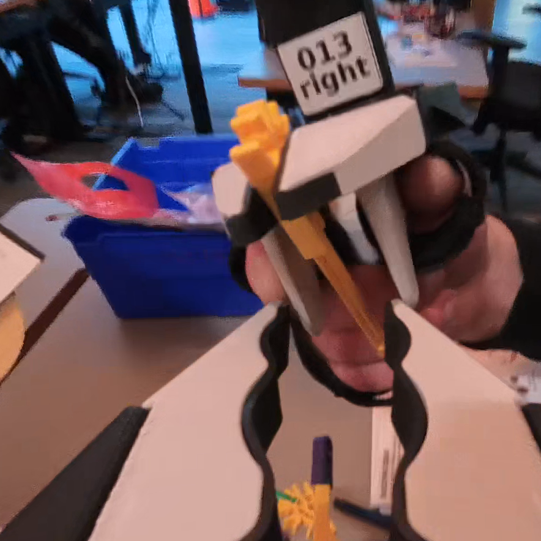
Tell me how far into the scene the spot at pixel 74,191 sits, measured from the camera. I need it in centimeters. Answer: 47.7 centimeters
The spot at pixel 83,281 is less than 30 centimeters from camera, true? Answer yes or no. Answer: no
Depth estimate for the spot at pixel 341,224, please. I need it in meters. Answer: 0.171 meters
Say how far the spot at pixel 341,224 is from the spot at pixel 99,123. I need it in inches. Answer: 136.4 inches
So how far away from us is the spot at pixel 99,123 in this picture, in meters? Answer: 3.387 meters
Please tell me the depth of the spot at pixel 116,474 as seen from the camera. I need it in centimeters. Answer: 7.9 centimeters
